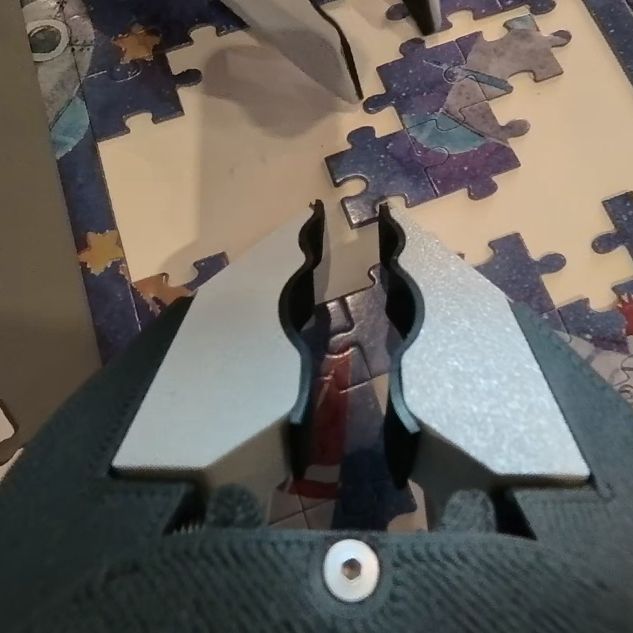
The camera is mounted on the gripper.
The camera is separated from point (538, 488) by 6 cm.
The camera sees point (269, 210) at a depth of 15 cm.
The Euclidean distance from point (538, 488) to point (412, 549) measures 2 cm.
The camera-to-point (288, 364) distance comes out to 8 cm.
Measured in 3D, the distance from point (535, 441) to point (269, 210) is 11 cm.
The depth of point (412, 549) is 6 cm.
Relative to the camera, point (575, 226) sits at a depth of 15 cm.
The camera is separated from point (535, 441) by 7 cm.
